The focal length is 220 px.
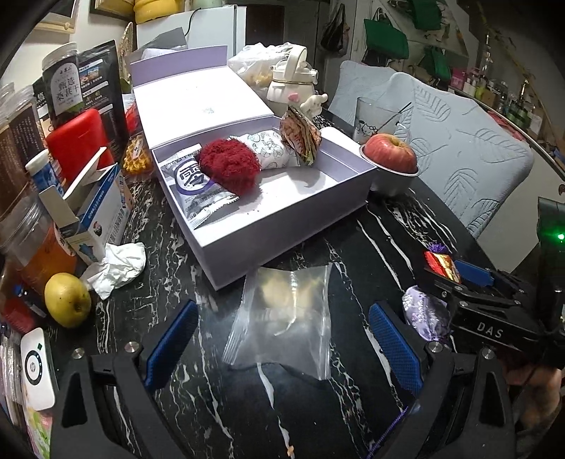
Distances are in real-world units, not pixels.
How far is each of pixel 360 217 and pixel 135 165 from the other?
354 millimetres

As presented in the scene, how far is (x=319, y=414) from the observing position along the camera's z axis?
0.392 feet

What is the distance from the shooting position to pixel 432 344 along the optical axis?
0.07 meters

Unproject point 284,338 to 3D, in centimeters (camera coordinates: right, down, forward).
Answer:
(0.3, 7.9, 16.1)

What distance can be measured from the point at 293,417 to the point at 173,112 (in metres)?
0.43

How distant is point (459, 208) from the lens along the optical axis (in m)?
0.36

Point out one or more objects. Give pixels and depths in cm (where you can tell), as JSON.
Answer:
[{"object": "blue carton", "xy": [102, 212], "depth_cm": 17.7}, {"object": "open lilac box", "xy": [283, 226], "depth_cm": 19.0}, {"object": "yellow fruit", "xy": [67, 300]}, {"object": "packet", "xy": [441, 263], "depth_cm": 16.2}, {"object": "clear zip bag", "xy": [286, 318]}, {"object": "red container", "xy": [76, 141]}]

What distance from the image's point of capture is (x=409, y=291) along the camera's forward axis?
0.560 ft

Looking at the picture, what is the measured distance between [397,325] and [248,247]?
0.419ft

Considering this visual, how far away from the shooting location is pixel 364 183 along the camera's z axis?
24.0 cm

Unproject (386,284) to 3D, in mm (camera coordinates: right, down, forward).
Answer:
(106, 46, 197)

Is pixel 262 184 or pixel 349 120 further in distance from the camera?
pixel 349 120

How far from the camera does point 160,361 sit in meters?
0.07

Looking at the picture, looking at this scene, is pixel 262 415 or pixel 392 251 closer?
pixel 262 415

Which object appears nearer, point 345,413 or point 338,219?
point 345,413

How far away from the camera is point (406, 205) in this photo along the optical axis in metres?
0.29

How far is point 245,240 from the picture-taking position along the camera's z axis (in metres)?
0.17

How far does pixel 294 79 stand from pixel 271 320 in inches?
15.46
